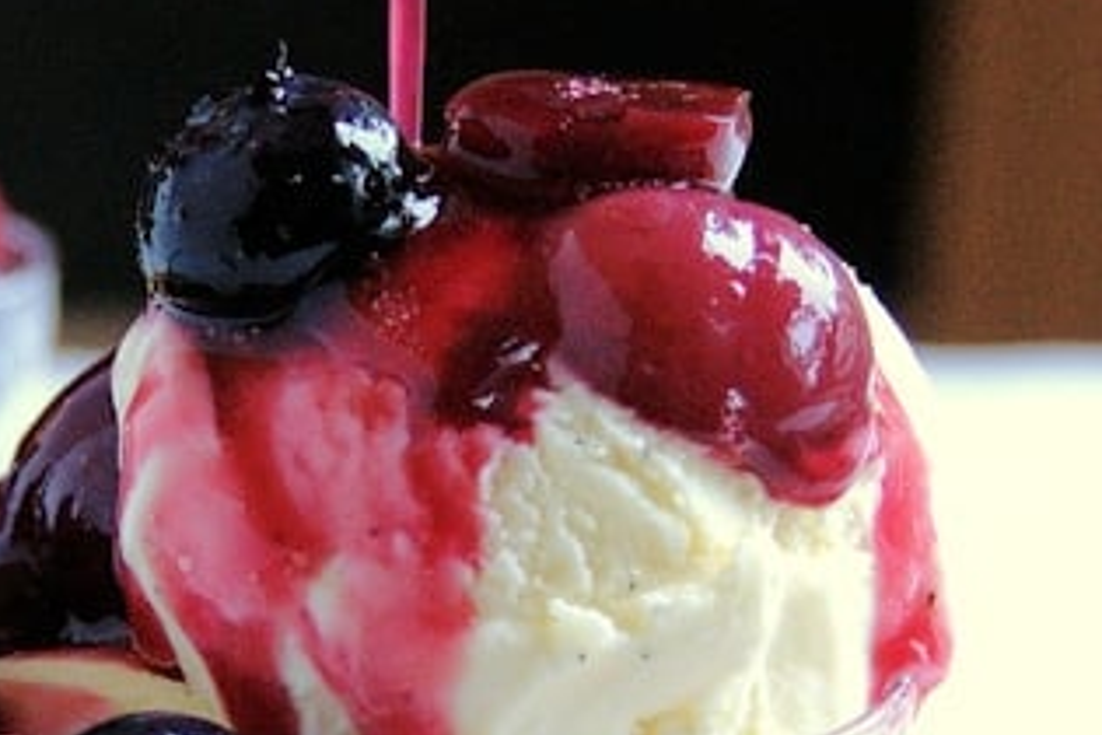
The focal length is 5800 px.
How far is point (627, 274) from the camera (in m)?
0.35
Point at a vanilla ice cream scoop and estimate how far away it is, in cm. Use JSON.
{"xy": [533, 481], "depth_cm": 34.7}
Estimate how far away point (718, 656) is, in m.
0.35
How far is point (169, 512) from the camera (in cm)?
35.3
